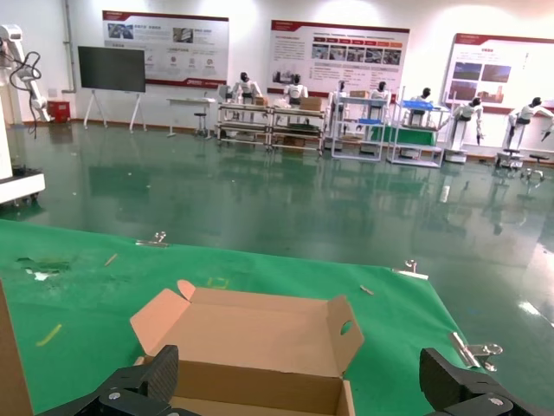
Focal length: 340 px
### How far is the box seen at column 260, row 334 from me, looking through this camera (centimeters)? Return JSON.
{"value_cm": 47.7}

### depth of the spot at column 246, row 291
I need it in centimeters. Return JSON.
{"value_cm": 62.4}

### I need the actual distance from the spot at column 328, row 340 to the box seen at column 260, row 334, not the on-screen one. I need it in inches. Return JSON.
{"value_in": 3.8}

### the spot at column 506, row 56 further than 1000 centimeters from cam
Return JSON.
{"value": false}

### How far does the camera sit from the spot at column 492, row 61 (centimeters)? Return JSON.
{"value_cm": 516.0}

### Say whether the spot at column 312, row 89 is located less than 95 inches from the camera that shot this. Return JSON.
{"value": false}

